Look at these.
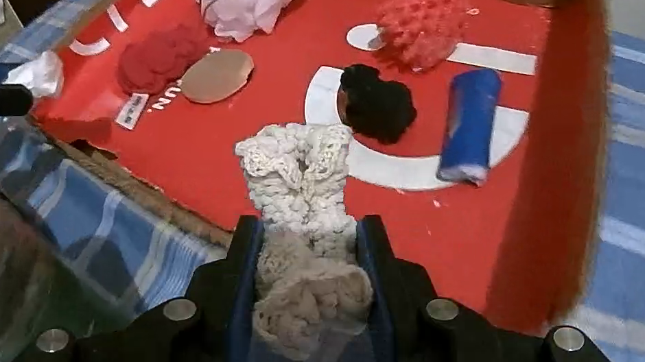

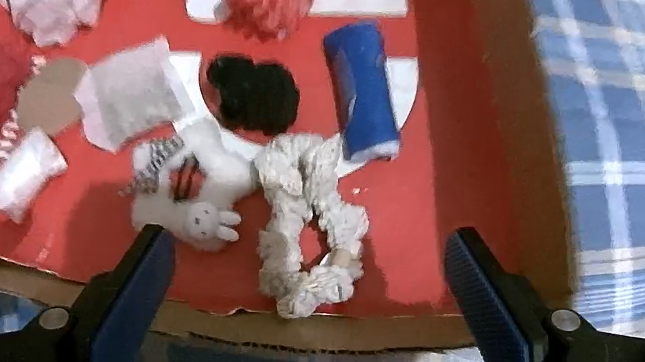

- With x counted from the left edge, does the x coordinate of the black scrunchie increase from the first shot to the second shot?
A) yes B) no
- B
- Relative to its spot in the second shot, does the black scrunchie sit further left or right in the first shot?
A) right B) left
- A
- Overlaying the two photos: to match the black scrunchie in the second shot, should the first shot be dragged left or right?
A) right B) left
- B
